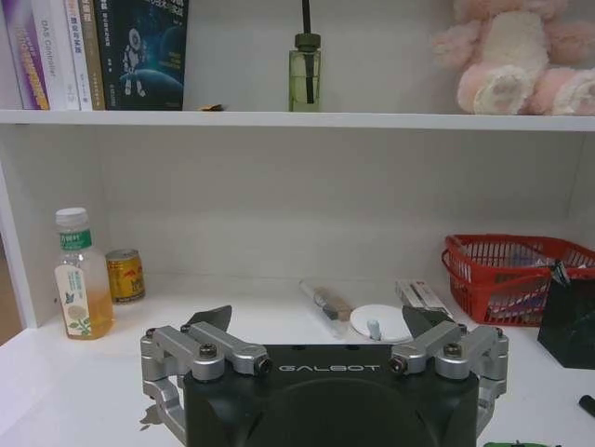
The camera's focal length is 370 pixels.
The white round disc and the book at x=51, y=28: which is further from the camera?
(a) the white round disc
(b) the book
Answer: (b)
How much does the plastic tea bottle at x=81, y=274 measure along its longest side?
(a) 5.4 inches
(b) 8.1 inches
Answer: (b)
